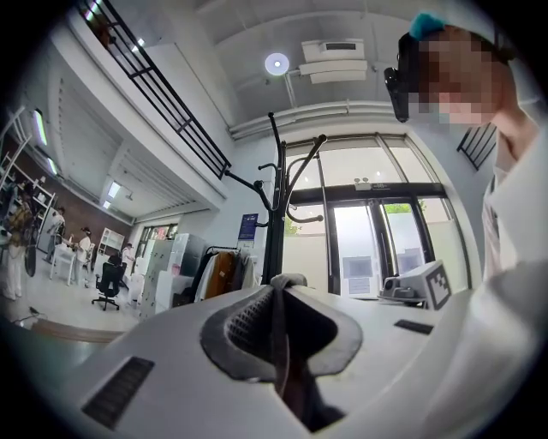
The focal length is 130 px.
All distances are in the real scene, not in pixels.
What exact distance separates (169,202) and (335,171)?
4.055 m

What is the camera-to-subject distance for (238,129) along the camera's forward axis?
3072 millimetres

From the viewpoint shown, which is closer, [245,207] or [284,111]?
[245,207]

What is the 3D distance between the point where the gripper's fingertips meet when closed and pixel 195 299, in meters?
1.719

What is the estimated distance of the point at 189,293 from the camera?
1308mm

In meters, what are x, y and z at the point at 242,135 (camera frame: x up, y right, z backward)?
(2.343, -0.935, -3.203)

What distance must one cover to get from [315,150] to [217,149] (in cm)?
303.8

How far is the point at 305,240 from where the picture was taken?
201.3 cm

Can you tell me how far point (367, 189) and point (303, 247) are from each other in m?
1.472

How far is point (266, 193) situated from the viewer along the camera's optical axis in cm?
224.0

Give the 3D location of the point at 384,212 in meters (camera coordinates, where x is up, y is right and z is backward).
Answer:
(0.117, 1.741, -1.737)

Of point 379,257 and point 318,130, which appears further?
point 318,130

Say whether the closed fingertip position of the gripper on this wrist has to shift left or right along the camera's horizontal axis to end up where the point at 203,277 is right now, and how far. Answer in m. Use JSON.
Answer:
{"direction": "left", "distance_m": 0.872}

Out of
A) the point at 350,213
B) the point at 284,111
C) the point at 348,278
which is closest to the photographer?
the point at 348,278

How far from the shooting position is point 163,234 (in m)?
3.247

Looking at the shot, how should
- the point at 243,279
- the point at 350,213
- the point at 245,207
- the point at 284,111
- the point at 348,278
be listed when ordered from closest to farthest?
the point at 243,279, the point at 348,278, the point at 350,213, the point at 245,207, the point at 284,111

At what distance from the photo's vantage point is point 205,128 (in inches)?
89.79

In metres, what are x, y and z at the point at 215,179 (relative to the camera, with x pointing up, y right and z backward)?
(0.741, -1.130, -2.222)

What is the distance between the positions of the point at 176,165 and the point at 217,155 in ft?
4.366

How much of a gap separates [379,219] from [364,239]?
0.440 meters

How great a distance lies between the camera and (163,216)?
121.78 inches

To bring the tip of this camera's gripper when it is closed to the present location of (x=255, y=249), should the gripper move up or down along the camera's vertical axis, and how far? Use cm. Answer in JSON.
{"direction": "down", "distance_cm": 37.5}

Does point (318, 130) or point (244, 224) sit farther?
point (318, 130)

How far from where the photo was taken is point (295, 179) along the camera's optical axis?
350mm

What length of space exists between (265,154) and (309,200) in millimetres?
1486

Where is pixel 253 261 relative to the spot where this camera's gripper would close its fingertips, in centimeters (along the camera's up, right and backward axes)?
(-45.6, -28.0, -141.7)

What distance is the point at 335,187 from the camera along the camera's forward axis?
2172 millimetres
